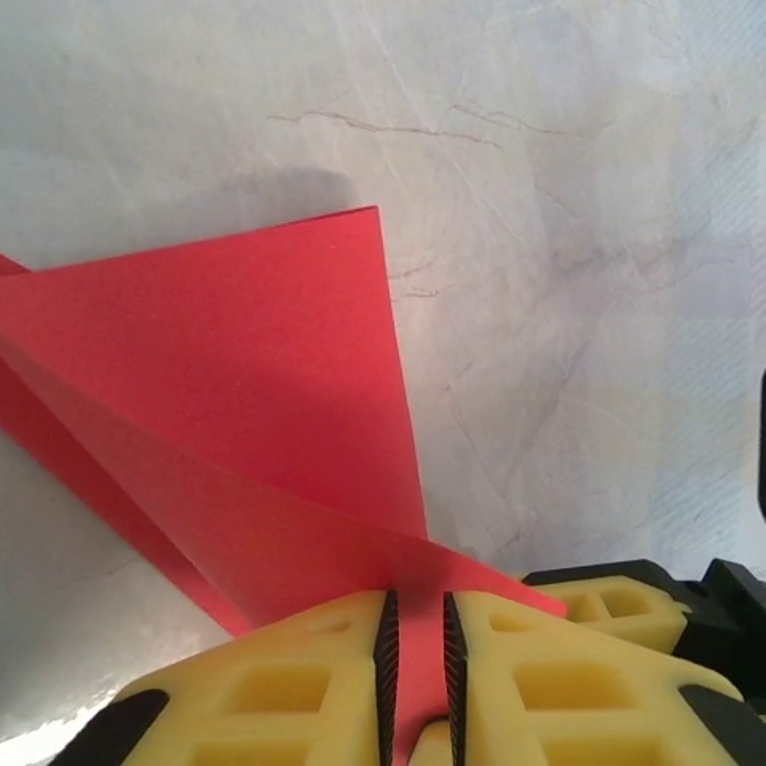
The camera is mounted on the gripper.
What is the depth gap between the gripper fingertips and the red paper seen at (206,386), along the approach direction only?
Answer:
2.0 cm.
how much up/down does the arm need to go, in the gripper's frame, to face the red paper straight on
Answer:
The red paper is 2.9 cm up.
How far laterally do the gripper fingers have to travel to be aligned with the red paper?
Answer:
Best guess: 3.4 cm to the left.
